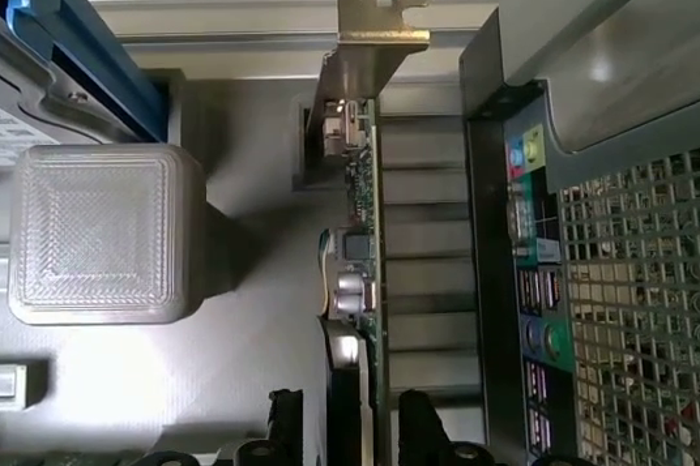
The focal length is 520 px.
- Is `depth(the grey block located at (103, 234)) - depth(the gpu)` positive or negative?
A. positive B. negative
- B
- A point further along the ray from the gpu past the grey block located at (103, 234) lies on which side of the grey block located at (103, 234), left or right?
A. right B. left
- B
- Would `dist(the gpu) < dist(the grey block located at (103, 234))` evaluate to true, with dist measured from the camera?
A. no B. yes
- A
- Which direction, left or right in the image, do you nudge the grey block located at (103, 234) to move it nearer the gpu?
A. right B. left
- A
